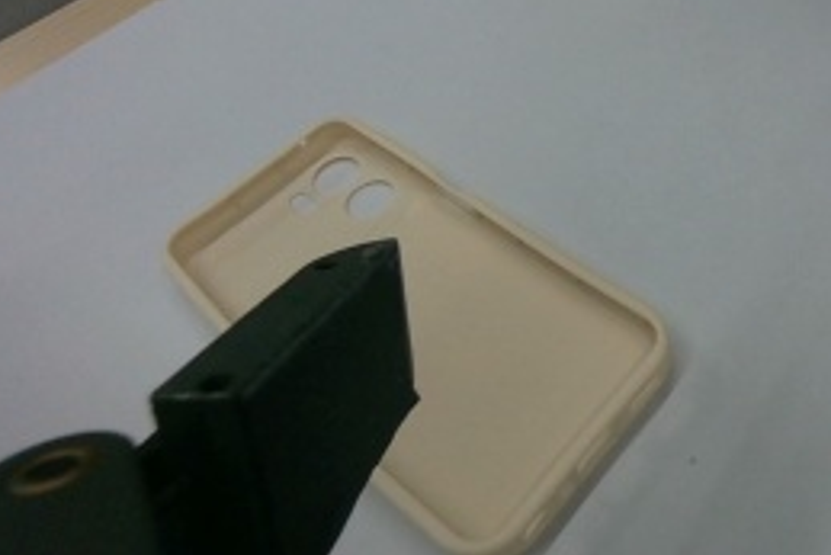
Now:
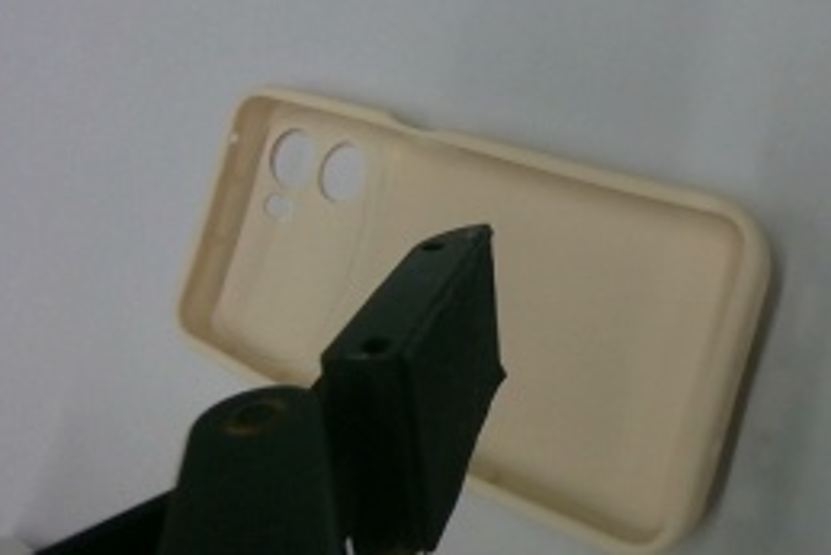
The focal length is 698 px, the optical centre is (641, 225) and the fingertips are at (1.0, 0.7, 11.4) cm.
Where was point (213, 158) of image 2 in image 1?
[271, 151]
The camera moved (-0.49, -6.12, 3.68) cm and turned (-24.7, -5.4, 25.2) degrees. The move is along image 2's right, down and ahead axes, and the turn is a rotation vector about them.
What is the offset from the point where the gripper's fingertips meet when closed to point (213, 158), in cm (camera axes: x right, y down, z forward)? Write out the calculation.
Match in image 1: (271, 151)
Lens distortion: small
Without the rotation = (271, 151) rotated by (24.7, 5.4, -25.2) degrees = (258, 5)
Shift in y = 5 − 158 = -153 px
Pixels from centre = 5 − 225 = -220 px
Depth = (focal length × move down − pixels from centre × move ahead) / shift = (698 × (-6.12) − (-220) × 3.68) / (-153) = (-4271.76 − (-809.6)) / (-153) = -3462.16 / (-153) = 22.6 cm
Right of the camera = (x − centre x) × depth / focal length = (213 − 641) × 22.6 / 698 = -13.9 cm
Down from the camera = (y − centre y) × depth / focal length = (158 − 225) × 22.6 / 698 = -2.2 cm
From the fingertips = (right, down, depth) − fingertips = (-13.9, -2.2, 22.6) − (1.0, 0.7, 11.4) = (-14.9, -2.9, 11.2) cm
Between the fingers? no
